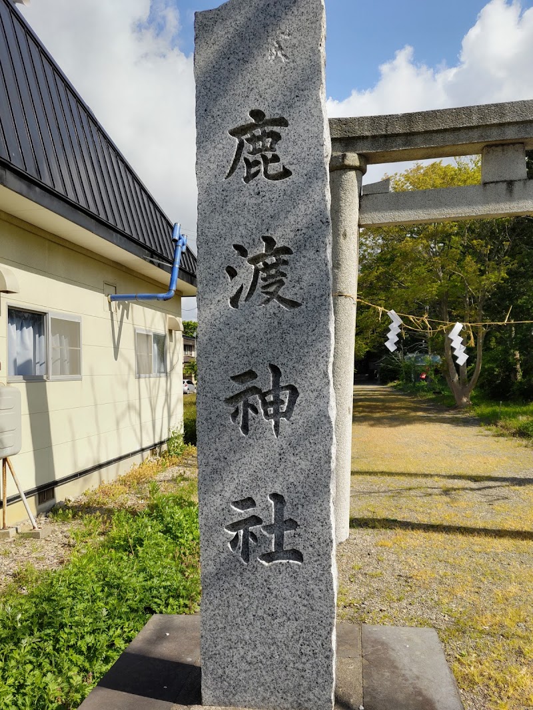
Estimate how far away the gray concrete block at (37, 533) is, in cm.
620.3
